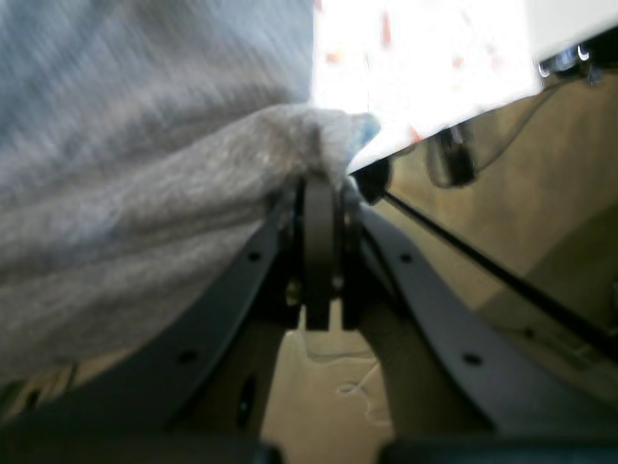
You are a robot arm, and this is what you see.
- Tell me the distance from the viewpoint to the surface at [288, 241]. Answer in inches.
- About 3.6 in
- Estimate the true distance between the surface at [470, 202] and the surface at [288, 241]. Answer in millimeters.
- About 1083 mm
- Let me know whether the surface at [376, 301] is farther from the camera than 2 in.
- Yep
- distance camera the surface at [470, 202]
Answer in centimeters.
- About 105.0 cm
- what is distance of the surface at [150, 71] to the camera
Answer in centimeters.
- About 15.7 cm
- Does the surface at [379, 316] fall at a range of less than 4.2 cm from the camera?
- Nope
